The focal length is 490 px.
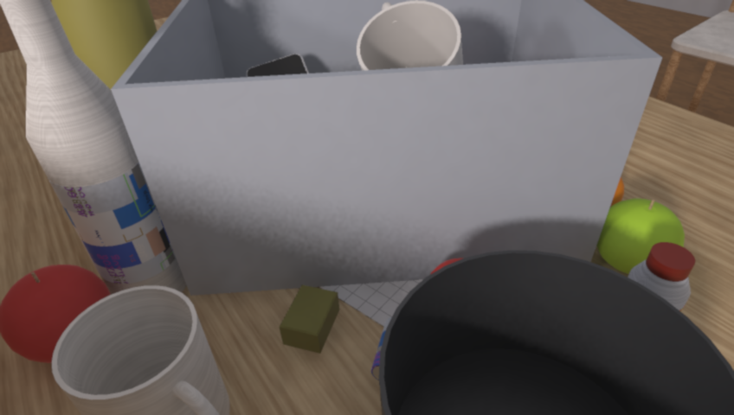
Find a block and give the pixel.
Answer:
(310,318)

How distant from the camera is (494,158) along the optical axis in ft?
1.336

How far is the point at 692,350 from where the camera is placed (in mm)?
304

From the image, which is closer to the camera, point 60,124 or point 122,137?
point 60,124

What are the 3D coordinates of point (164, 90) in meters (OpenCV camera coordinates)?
(-0.146, -0.084, 0.353)

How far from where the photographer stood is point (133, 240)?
1.400ft

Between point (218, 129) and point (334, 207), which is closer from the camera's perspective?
point (218, 129)

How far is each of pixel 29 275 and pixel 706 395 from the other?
1.655 ft

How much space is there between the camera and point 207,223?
432mm

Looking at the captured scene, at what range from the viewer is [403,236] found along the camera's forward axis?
0.455 m

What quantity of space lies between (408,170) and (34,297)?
1.044 feet

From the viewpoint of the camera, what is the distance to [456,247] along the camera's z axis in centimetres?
46.8

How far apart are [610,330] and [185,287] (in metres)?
0.388

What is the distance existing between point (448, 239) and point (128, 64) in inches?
14.34

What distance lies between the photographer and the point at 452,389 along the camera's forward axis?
1.293 feet

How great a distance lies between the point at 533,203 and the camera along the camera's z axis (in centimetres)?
44.0

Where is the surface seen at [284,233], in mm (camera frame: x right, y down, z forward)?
(-75, 23, 444)
